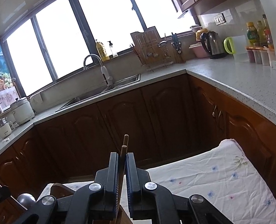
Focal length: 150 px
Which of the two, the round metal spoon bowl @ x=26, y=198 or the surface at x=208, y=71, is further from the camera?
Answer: The surface at x=208, y=71 is farther.
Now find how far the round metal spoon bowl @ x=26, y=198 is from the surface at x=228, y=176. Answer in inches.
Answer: Close to 13.5 in.
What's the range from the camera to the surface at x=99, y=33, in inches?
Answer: The depth is 52.0 in.
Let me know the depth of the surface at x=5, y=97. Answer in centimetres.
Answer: Approximately 125.8 cm.
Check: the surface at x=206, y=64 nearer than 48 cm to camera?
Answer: no
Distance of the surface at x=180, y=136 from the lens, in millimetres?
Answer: It's roughly 1023 mm from the lens.
